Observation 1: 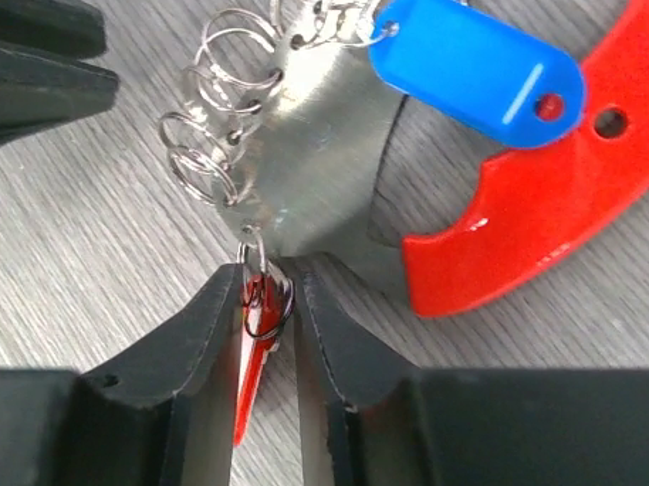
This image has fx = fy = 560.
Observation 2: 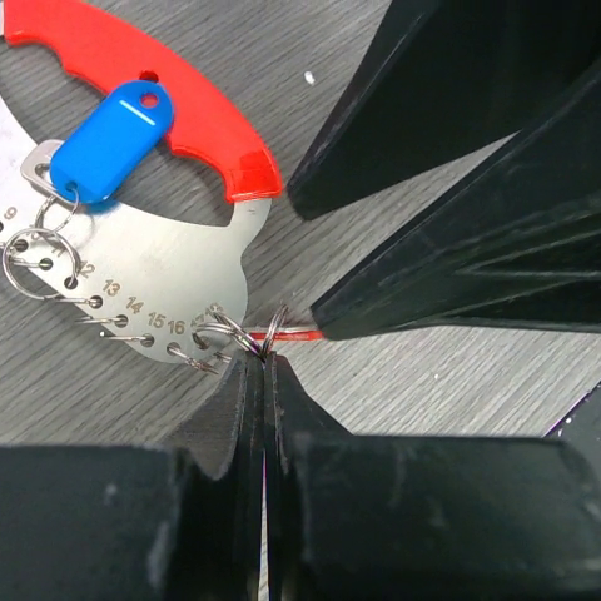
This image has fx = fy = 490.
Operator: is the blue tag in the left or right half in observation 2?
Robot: left
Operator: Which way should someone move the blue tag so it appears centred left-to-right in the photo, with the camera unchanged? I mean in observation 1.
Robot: left
